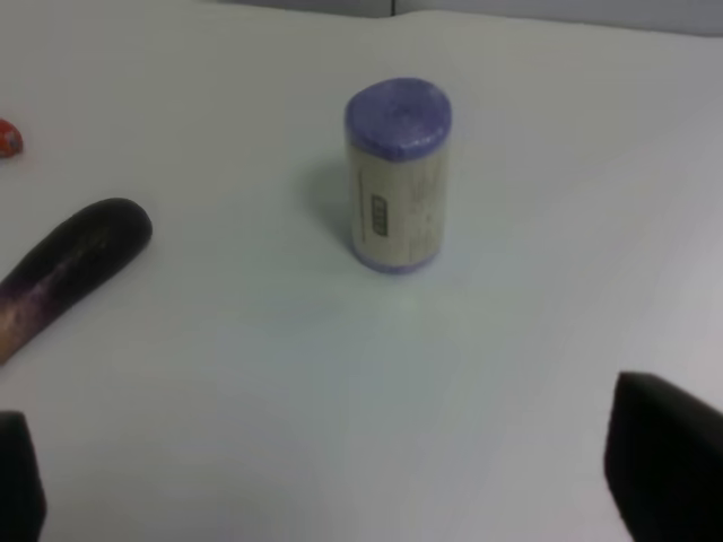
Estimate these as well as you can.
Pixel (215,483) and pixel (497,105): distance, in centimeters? 36.2 centimetres
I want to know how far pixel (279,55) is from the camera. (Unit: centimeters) 61.0 centimetres
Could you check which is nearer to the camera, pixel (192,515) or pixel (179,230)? pixel (192,515)
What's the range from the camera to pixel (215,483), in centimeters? 38.7 centimetres
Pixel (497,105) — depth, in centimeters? 56.0 centimetres
